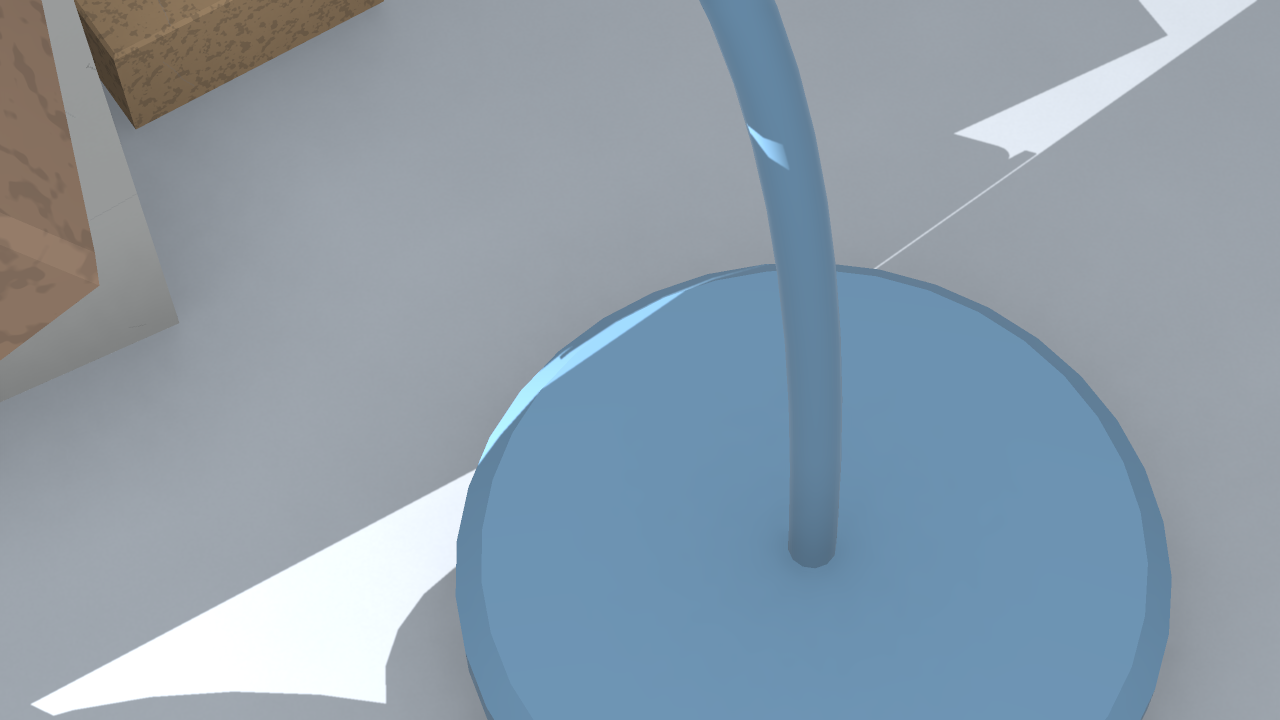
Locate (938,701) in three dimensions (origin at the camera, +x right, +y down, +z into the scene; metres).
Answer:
(0.052, 0.059, 0.431)

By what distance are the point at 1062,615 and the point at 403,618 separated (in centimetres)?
12.0

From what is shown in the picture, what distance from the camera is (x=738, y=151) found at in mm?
516

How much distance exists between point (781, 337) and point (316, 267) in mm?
98

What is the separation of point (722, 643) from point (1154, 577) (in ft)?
0.257

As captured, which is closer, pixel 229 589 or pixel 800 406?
pixel 800 406

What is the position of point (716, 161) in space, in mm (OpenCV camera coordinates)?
(16, -41, 514)

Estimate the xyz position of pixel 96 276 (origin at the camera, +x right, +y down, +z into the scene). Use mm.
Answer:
(-54, -8, 246)

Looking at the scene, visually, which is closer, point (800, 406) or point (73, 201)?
point (73, 201)

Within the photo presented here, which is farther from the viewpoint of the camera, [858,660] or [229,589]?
[229,589]

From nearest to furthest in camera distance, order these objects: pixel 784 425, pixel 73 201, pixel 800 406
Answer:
pixel 73 201
pixel 800 406
pixel 784 425

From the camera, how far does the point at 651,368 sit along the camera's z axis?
1.533 feet

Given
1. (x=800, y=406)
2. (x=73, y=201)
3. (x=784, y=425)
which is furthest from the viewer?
(x=784, y=425)

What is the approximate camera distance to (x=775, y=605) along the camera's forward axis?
1.447 feet

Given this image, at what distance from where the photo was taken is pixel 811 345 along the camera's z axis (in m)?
0.379

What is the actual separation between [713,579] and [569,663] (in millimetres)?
30

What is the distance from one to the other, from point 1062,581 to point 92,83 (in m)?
0.191

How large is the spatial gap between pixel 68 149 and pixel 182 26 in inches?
10.26

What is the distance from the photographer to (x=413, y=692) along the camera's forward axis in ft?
1.487

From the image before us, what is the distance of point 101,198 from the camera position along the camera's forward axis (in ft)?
1.490

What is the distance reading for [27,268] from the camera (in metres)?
0.241

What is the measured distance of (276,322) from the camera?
49.6 centimetres

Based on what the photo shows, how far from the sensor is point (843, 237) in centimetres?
50.4
